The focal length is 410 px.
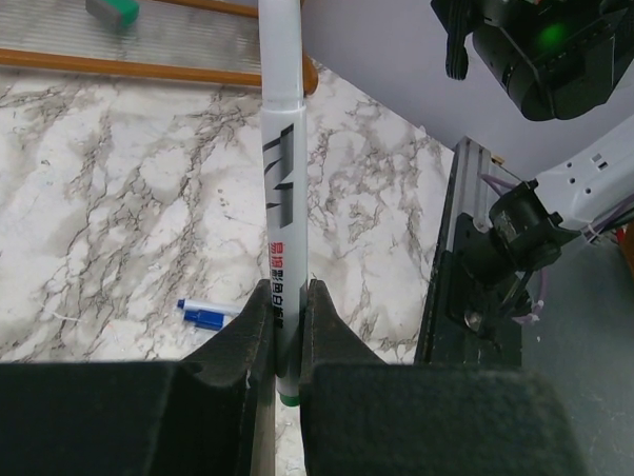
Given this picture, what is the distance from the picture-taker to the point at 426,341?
465mm

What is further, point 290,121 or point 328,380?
point 290,121

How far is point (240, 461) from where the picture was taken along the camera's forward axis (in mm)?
63

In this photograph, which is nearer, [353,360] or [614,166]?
[353,360]

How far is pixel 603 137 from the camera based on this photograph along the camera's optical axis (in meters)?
0.410

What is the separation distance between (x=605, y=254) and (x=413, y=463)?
90.3 centimetres

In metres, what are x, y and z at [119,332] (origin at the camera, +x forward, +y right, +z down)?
(0.329, -0.159, 0.076)

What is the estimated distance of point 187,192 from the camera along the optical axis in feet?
1.430

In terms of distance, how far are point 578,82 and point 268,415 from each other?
0.774 feet

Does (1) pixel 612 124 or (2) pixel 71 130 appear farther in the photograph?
(1) pixel 612 124

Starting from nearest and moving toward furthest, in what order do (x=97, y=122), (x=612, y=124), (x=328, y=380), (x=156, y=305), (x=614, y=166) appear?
(x=328, y=380) → (x=156, y=305) → (x=614, y=166) → (x=97, y=122) → (x=612, y=124)

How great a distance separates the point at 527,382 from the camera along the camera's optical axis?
0.109 ft

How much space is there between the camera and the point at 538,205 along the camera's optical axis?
17.60 inches

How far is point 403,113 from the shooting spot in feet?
2.518

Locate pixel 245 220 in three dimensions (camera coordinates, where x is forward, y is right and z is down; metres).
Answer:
(0.447, -0.077, -0.019)

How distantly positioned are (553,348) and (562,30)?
1.518 ft

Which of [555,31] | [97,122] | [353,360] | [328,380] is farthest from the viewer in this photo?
[97,122]

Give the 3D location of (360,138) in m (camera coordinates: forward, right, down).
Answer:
(0.632, 0.067, -0.152)

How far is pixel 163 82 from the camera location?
1.680ft

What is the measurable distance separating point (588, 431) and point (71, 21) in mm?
797

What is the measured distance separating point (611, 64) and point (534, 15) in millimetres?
49

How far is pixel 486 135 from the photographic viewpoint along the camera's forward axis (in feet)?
2.476

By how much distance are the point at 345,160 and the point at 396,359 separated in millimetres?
285
